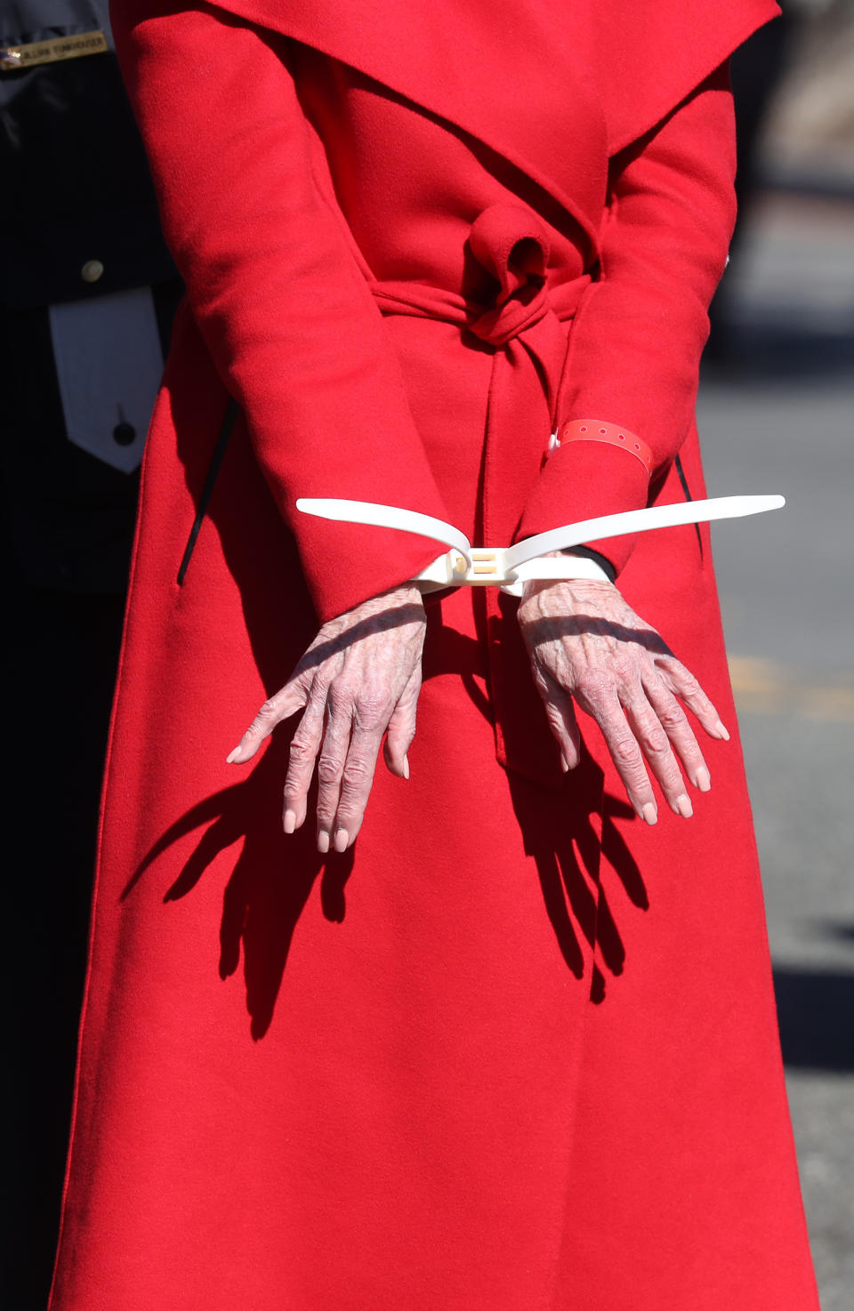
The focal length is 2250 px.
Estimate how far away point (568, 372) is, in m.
1.421
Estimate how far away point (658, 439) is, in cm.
140.7
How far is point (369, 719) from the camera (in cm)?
132.6
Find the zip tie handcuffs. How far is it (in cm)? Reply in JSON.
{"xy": [533, 547], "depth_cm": 134.0}
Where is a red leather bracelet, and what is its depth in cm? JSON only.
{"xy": [605, 436], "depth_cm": 138.5}
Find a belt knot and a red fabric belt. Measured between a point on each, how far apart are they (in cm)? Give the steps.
Belt knot: at (511, 270), depth ≈ 140.5 cm
Red fabric belt: at (508, 431), depth ≈ 141.5 cm
Gap across the image ≈ 9.9 cm
Depth gap = 141.5 - 140.5 = 1.0 cm
Straight-line distance = √(gap across the image² + depth gap²) = √(9.9² + 1.0²) = 10.0 cm
